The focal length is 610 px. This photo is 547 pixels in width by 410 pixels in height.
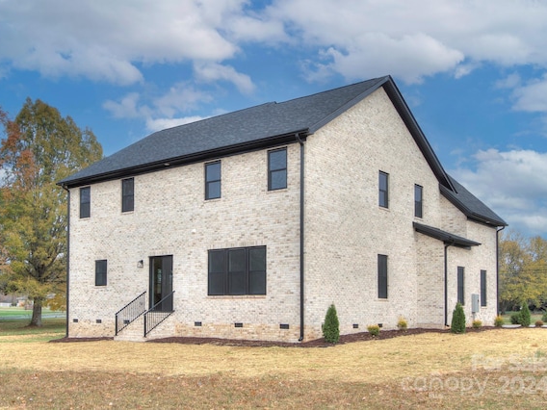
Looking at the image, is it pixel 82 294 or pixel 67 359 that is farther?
pixel 82 294

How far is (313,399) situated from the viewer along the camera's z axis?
33.5 feet

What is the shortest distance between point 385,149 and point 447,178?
17.7ft

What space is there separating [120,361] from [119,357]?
41.8 inches

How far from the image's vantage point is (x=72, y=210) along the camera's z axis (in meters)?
28.6

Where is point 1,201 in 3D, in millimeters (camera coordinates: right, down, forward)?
(-16971, -210, 37553)

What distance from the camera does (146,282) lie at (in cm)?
2471

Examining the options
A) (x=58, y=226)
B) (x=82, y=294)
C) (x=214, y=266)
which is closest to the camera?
(x=214, y=266)

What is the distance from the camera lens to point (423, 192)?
90.2 feet

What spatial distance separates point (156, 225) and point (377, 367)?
1324 centimetres

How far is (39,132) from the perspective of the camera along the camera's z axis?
128ft

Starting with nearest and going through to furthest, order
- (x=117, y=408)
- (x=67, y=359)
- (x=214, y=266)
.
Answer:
(x=117, y=408), (x=67, y=359), (x=214, y=266)

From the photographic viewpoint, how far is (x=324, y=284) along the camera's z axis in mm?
20345

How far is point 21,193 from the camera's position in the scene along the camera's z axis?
3720cm

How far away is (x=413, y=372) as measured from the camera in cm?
1263

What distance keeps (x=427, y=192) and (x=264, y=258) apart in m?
10.4

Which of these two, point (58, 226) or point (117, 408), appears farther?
point (58, 226)

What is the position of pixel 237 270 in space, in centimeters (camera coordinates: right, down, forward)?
(-128, 234, 2153)

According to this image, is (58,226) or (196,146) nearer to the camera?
(196,146)

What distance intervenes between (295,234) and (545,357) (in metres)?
8.35

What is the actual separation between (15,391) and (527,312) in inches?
945

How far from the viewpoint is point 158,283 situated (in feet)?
81.6

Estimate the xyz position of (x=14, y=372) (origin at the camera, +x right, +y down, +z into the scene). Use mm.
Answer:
(-6180, 4017, 14394)
